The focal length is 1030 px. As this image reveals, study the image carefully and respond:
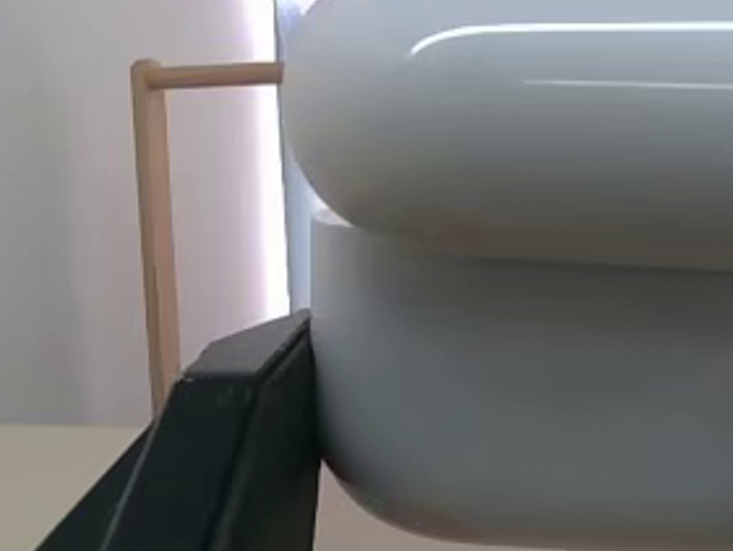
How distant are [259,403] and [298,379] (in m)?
0.011

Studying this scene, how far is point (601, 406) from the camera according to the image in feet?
0.282

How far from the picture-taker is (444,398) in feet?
0.289

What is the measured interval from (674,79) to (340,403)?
41 millimetres

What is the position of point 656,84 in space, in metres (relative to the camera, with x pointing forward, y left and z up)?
(0.070, -0.020, 0.013)

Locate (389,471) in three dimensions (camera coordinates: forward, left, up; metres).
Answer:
(0.091, -0.002, -0.017)

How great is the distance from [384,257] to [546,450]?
2.2 cm

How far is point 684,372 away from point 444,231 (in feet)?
0.081

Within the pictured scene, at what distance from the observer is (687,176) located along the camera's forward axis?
0.070 meters

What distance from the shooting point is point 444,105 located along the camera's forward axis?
0.072 m

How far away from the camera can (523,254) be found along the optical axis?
7.9 centimetres

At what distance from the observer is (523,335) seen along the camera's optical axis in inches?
3.37

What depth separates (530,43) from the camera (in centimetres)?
7.1

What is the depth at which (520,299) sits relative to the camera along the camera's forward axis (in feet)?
0.278

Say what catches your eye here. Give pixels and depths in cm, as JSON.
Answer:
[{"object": "case", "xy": [611, 291], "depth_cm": 8.3}]
